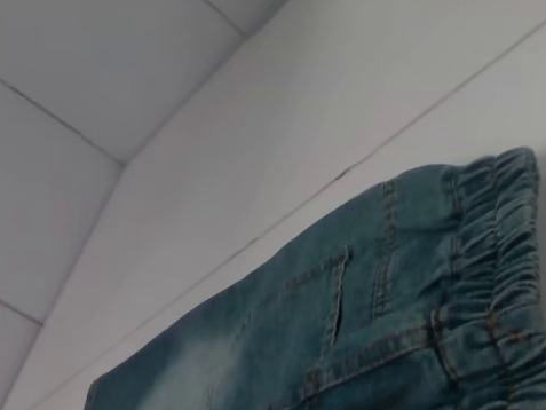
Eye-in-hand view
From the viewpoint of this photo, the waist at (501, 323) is 25.9 centimeters away.
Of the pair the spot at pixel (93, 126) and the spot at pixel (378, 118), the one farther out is the spot at pixel (93, 126).
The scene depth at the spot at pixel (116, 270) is 93.8 centimeters.
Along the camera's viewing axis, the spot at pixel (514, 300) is 26.4 centimeters out.
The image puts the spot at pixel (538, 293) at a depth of 26.2 centimeters.
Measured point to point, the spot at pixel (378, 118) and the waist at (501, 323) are 30.0 centimeters apart.
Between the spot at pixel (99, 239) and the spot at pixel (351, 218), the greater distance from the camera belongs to the spot at pixel (99, 239).
